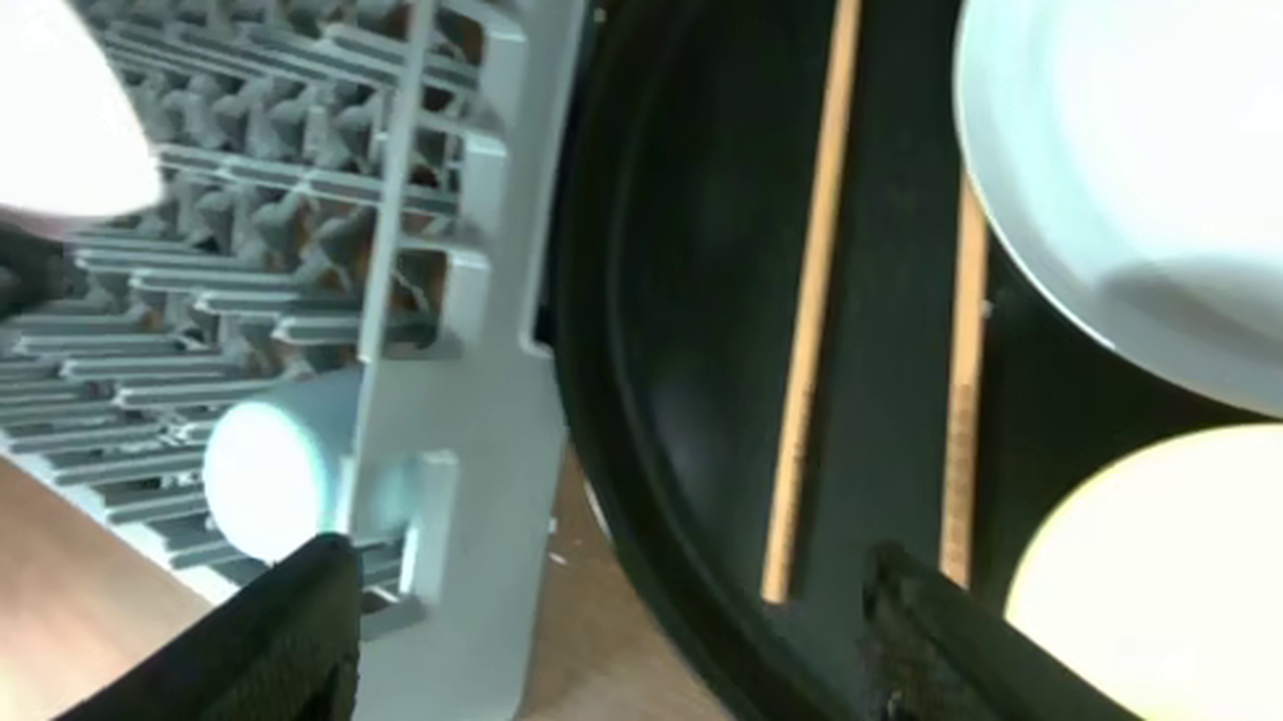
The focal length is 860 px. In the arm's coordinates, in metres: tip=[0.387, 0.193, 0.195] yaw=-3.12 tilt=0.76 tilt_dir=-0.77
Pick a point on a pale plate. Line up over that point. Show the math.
Pale plate: pixel (1242, 85)
Going straight down, the gripper lands at: (964, 433)
Offset right in the image: about 0.072 m
Offset up in the image: about 0.095 m
Image right, in the arm's axes = (cos(yaw), sin(yaw)) = (cos(-3.12), sin(-3.12)) = (-1.000, -0.022)
Image up, in the arm's axes = (-sin(yaw), cos(yaw)) = (0.022, -1.000)
Move = offset right * image right + offset up * image up = 0.072 * (-1.000, -0.022) + 0.095 * (0.022, -1.000) = (-0.070, -0.097) m
New position = tip + move = (0.387, 0.193) + (-0.070, -0.097) = (0.317, 0.096) m
Distance to move = sqrt((-0.070)^2 + (-0.097)^2) = 0.120 m
Lined up before moving (within 0.02 m)? 0.120 >= 0.02, so no
